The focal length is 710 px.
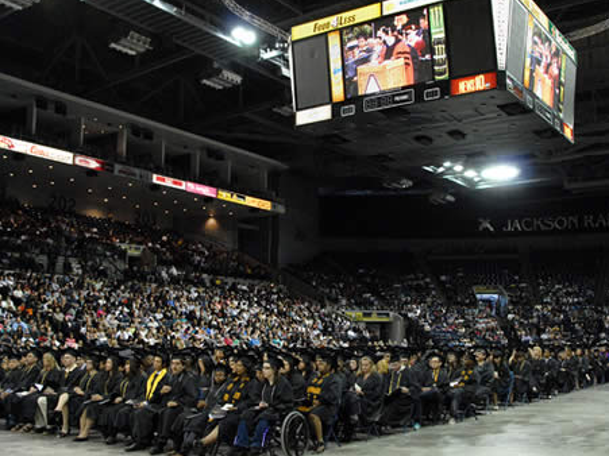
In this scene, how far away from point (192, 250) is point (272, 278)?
526 cm

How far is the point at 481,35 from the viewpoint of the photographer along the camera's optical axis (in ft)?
39.8

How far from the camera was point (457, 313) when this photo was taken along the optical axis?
43291 mm

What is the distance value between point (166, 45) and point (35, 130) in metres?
9.29

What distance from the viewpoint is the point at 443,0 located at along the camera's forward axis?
12.4 m

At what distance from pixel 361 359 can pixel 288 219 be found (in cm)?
3539

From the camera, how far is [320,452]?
10.3 meters

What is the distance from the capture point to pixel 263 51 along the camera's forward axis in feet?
64.2

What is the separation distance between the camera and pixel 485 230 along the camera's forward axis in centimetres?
5203

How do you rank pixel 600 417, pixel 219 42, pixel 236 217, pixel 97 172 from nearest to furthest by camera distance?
pixel 600 417, pixel 219 42, pixel 97 172, pixel 236 217

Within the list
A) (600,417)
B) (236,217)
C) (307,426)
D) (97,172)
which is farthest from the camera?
(236,217)

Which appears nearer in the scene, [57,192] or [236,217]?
[57,192]

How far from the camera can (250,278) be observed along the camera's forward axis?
1597 inches

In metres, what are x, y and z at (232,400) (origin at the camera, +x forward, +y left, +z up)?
(10.11, 1.01, -2.43)

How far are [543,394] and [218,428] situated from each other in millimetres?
13395

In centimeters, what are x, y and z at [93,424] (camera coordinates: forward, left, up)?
(1195, 352, -328)

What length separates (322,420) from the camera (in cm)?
1056

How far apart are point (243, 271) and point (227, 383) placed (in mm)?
30363

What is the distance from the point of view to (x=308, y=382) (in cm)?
1117

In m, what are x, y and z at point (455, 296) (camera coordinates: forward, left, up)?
(47.26, -9.97, -4.49)

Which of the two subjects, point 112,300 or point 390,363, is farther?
point 112,300

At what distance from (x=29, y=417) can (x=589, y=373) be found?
19.0 m

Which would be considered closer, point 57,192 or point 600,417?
point 600,417
